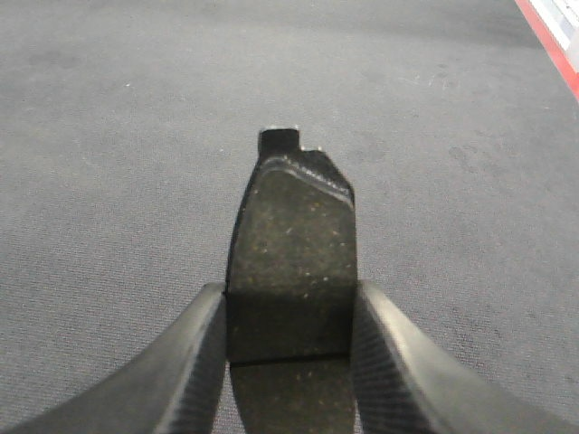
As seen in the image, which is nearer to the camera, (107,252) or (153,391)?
(153,391)

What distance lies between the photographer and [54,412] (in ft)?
0.20

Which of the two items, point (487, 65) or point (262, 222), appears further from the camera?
point (487, 65)

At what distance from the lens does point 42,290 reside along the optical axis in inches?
14.33

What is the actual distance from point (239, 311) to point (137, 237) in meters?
0.32

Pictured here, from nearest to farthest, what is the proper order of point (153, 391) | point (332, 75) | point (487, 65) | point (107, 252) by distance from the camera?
1. point (153, 391)
2. point (107, 252)
3. point (332, 75)
4. point (487, 65)

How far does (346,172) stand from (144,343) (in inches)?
10.51

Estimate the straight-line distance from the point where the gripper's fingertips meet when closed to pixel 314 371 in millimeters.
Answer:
17

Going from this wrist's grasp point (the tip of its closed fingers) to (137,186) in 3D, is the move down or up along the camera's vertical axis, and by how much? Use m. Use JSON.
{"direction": "up", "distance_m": 0.046}

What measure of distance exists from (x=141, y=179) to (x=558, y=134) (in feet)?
1.66

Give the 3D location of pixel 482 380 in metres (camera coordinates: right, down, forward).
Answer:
(0.032, 0.029, 0.074)

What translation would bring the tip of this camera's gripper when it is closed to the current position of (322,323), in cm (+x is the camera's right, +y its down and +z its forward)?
(0.9, 0.2, -0.3)

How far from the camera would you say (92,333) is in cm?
34.1

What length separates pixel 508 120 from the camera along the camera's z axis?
0.58 metres

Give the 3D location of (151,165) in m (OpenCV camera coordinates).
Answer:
(-0.146, -0.039, 0.474)

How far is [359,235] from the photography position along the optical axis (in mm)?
425

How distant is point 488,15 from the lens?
812 millimetres

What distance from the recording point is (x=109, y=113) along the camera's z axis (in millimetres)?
534

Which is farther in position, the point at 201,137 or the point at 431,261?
the point at 201,137

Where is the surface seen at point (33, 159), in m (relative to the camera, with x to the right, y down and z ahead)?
(-0.268, -0.045, 0.470)

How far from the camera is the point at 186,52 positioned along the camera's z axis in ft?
2.14

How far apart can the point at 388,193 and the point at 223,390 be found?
25.6 centimetres

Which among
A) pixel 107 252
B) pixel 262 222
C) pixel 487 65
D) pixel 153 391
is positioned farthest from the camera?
pixel 487 65

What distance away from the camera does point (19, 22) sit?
0.69 metres

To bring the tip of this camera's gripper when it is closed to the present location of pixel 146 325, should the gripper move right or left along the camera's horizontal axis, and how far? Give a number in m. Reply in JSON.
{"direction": "left", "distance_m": 0.112}

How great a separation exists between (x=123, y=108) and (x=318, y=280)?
496mm

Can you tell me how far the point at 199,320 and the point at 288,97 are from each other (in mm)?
520
